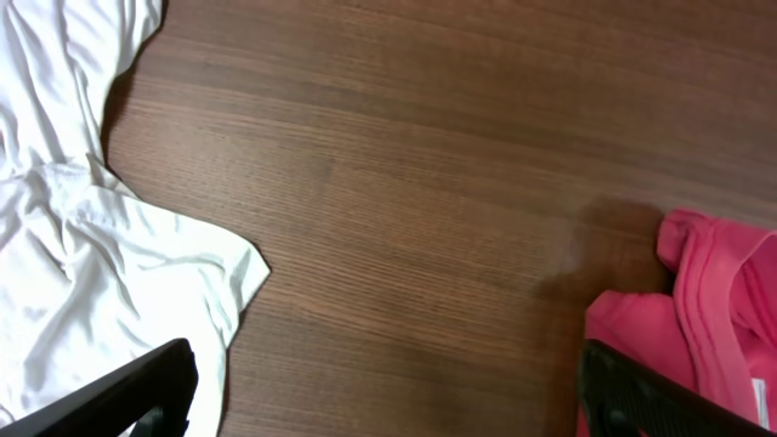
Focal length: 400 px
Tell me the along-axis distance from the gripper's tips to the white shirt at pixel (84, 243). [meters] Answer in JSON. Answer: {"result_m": 0.120}
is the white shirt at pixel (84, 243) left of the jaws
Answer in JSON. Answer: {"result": true}
